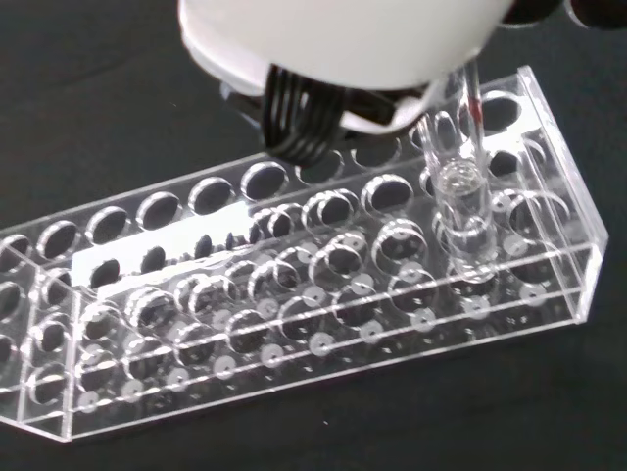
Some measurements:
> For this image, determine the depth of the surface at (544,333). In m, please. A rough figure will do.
0.26 metres, roughly.
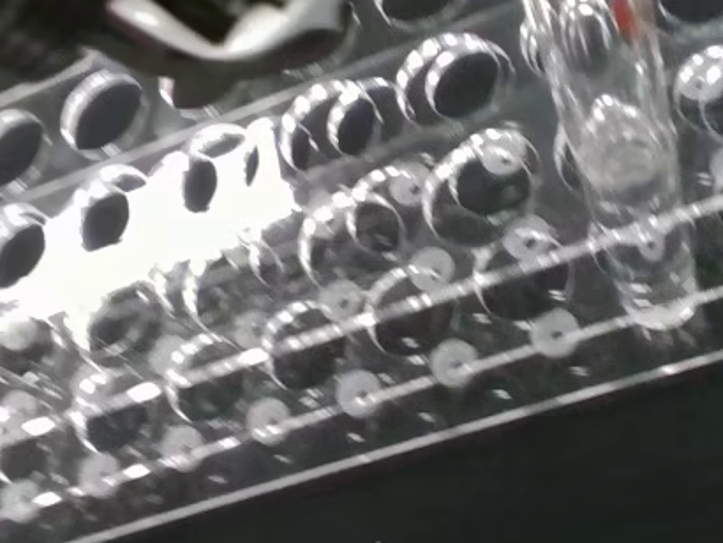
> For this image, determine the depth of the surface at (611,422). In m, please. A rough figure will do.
0.24 metres, roughly.
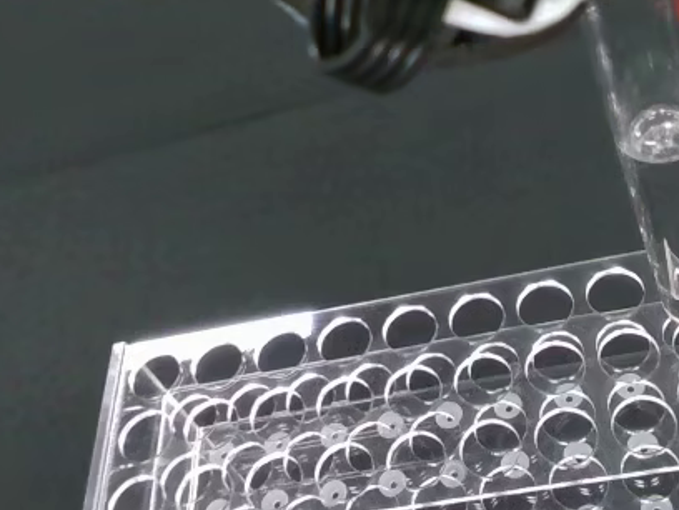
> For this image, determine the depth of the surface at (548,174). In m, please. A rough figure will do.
0.47 metres, roughly.
